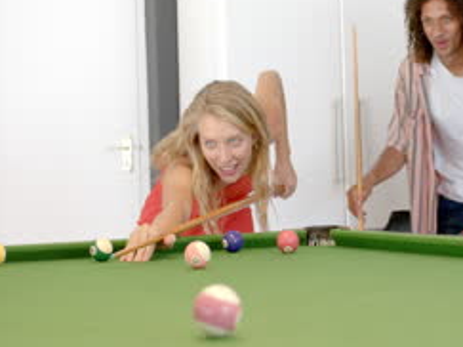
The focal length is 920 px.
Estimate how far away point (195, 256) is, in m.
2.090
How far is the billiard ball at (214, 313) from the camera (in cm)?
118.4
